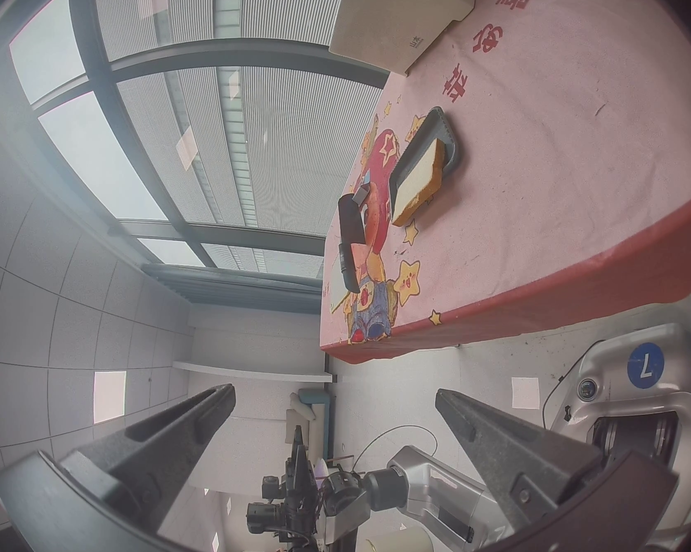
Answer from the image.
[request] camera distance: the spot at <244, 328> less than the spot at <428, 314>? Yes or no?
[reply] no
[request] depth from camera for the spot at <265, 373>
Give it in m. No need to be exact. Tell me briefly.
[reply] I'd estimate 3.3 m.
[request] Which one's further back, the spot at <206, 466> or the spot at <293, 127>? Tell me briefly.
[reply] The spot at <206, 466>, I'd say.
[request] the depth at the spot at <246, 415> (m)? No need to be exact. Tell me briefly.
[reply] Its depth is about 3.4 m.
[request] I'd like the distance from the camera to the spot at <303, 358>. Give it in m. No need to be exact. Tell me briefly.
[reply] 3.9 m from the camera.
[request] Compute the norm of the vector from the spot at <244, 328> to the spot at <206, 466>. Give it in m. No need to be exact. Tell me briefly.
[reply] Approximately 3.0 m.
